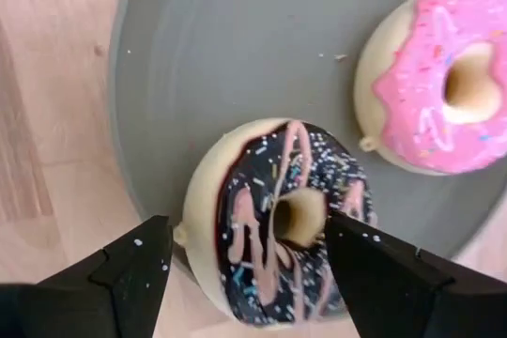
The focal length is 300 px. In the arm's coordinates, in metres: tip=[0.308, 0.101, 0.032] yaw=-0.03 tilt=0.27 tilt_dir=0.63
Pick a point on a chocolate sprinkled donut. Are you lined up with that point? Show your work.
Chocolate sprinkled donut: pixel (283, 221)
Where the gripper would land: (248, 221)
Offset right in the picture ≈ 0.019 m
Offset up in the picture ≈ -0.006 m
Picture right, in the arm's axes = (cos(yaw), sin(yaw)) = (cos(-0.03), sin(-0.03)) = (1.000, -0.030)
Picture up, in the arm's axes = (-sin(yaw), cos(yaw)) = (0.030, 1.000)
Move = offset right × picture right + offset up × picture up = 0.019 × (1.000, -0.030) + (-0.006) × (0.030, 1.000) = (0.019, -0.007) m
New position = tip + move = (0.308, 0.101) + (0.019, -0.007) = (0.327, 0.094) m
Distance to move = √(0.019² + (-0.007)²) = 0.02025 m
Lined up (within 0.02 m)? 0.02025 ≥ 0.02, so no
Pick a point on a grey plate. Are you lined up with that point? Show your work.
Grey plate: pixel (227, 65)
Where the gripper would land: (248, 221)
Offset right in the picture ≈ -0.001 m
Offset up in the picture ≈ 0.057 m
Picture right, in the arm's axes = (cos(yaw), sin(yaw)) = (cos(-0.03), sin(-0.03)) = (1.000, -0.030)
Picture up, in the arm's axes = (-sin(yaw), cos(yaw)) = (0.030, 1.000)
Move = offset right × picture right + offset up × picture up = -0.001 × (1.000, -0.030) + 0.057 × (0.030, 1.000) = (0.001, 0.057) m
New position = tip + move = (0.308, 0.101) + (0.001, 0.057) = (0.309, 0.158) m
Distance to move = √(0.001² + 0.057²) = 0.057 m
Lined up (within 0.02 m)? 0.057 ≥ 0.02, so no
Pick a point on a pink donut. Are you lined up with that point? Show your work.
Pink donut: pixel (443, 84)
Where the gripper would land: (248, 221)
Offset right in the picture ≈ 0.086 m
Offset up in the picture ≈ 0.050 m
Picture right, in the arm's axes = (cos(yaw), sin(yaw)) = (cos(-0.03), sin(-0.03)) = (1.000, -0.030)
Picture up, in the arm's axes = (-sin(yaw), cos(yaw)) = (0.030, 1.000)
Move = offset right × picture right + offset up × picture up = 0.086 × (1.000, -0.030) + 0.050 × (0.030, 1.000) = (0.087, 0.047) m
New position = tip + move = (0.308, 0.101) + (0.087, 0.047) = (0.395, 0.148) m
Distance to move = √(0.087² + 0.047²) = 0.099 m
Lined up (within 0.02 m)? 0.099 ≥ 0.02, so no
